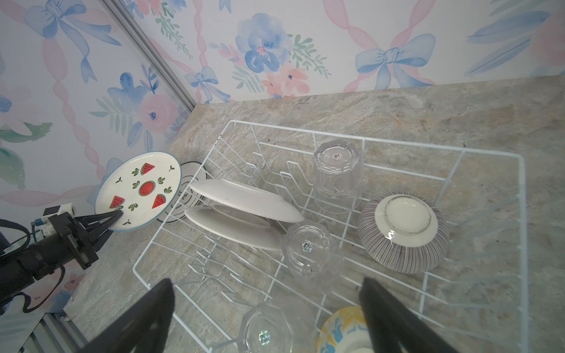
Work out how far the purple-striped bowl at pixel (403, 229) is from the camera's viewpoint. Use cm.

approx. 24.7 cm

What is the distance between the camera and the yellow-blue bowl at pixel (339, 333)? Use cm.

approx. 23.3 cm

Give me the depth of the point at (494, 285). Use cm.

approx. 25.3 cm

